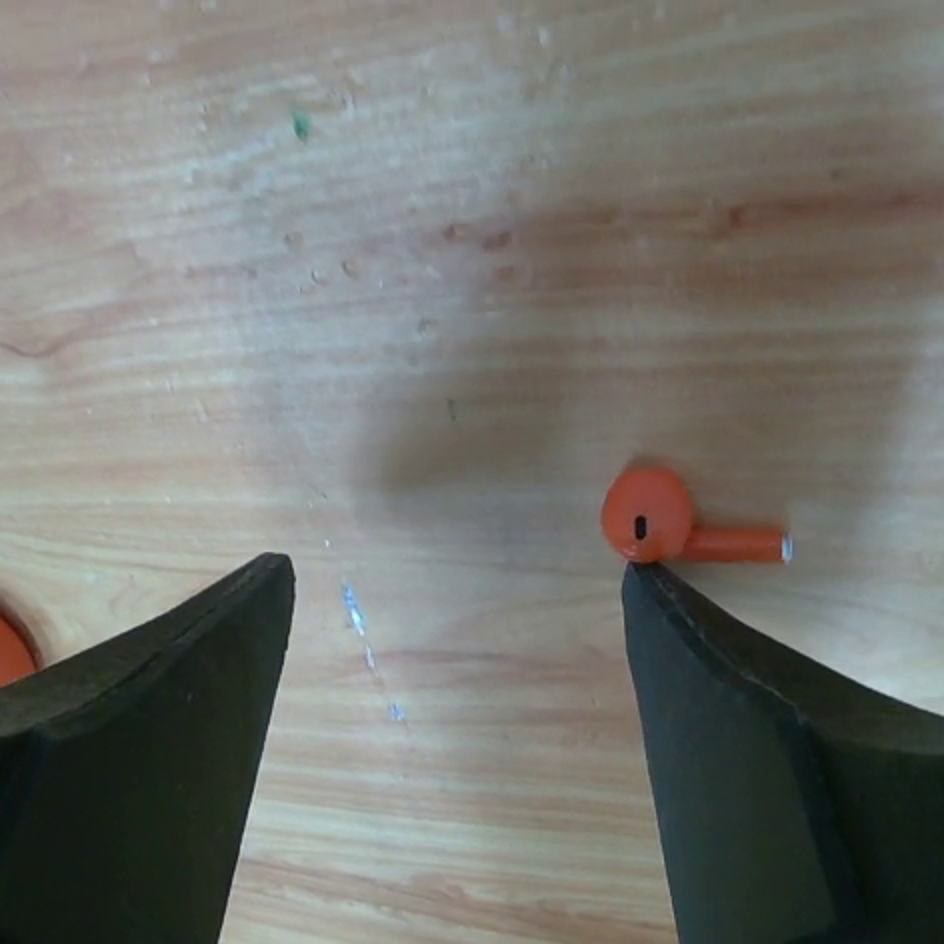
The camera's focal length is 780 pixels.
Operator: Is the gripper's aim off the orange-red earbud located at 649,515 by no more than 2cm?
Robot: No
